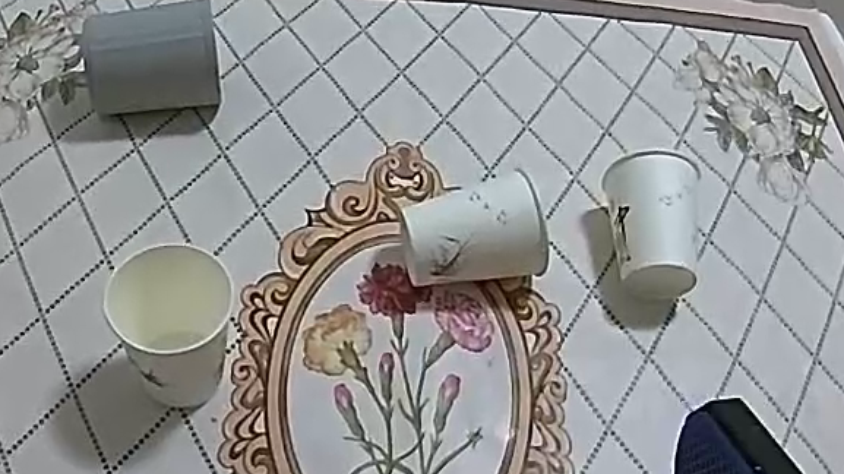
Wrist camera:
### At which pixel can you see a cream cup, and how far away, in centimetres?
column 170, row 321, 52.4 cm

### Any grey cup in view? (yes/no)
Yes.

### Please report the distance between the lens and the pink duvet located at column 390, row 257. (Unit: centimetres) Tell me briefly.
I can't tell, because I don't see any pink duvet.

